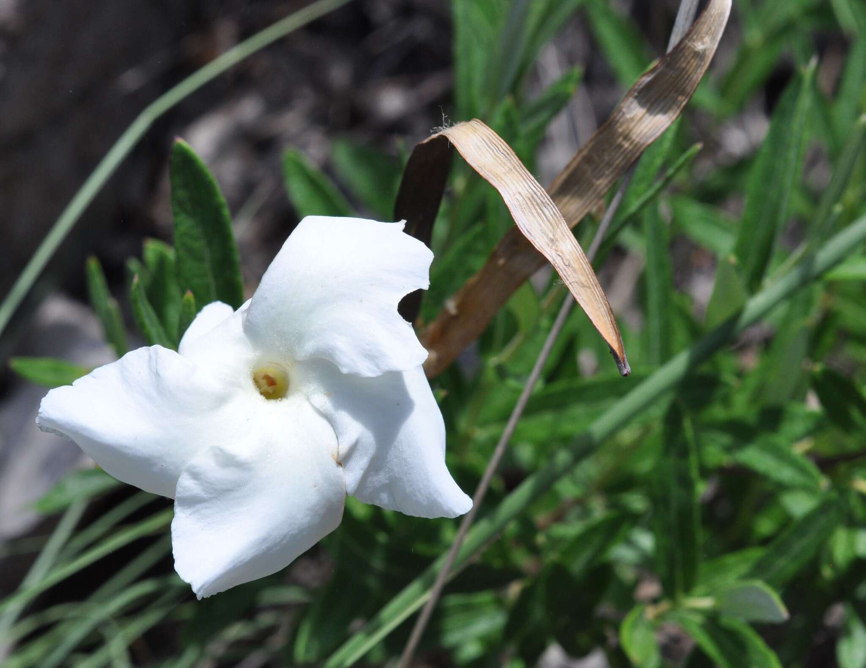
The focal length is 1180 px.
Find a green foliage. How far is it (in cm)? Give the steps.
Location: (203, 233)
Endpoints: (178, 139), (218, 300)
Apparent size = √((218 − 178)² + (300 − 139)²) = 166 px
True size ≈ 2.9 cm
Depth = focal length × true size ÷ apparent size = 1180 × 2.9 ÷ 166 = 20.6 cm
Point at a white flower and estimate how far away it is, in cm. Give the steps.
Location: (293, 438)
Endpoints: (147, 490), (428, 282)
Apparent size = √((428 − 147)² + (490 − 282)²) = 350 px
True size ≈ 4.8 cm
Depth = focal length × true size ÷ apparent size = 1180 × 4.8 ÷ 350 = 16.2 cm
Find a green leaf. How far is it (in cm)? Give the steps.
Location: (773, 178)
Endpoints: (746, 284), (815, 61)
Apparent size = √((815 − 746)² + (284 − 61)²) = 233 px
True size ≈ 4.7 cm
Depth = focal length × true size ÷ apparent size = 1180 × 4.7 ÷ 233 = 23.8 cm
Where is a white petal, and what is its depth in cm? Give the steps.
Location: (258, 497)
Endpoints: (187, 581), (324, 420)
Apparent size = √((324 − 187)² + (581 − 420)²) = 211 px
True size ≈ 2.9 cm
Depth = focal length × true size ÷ apparent size = 1180 × 2.9 ÷ 211 = 16.2 cm
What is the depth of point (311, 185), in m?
0.261
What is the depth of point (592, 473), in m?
0.293
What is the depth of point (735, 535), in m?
0.288
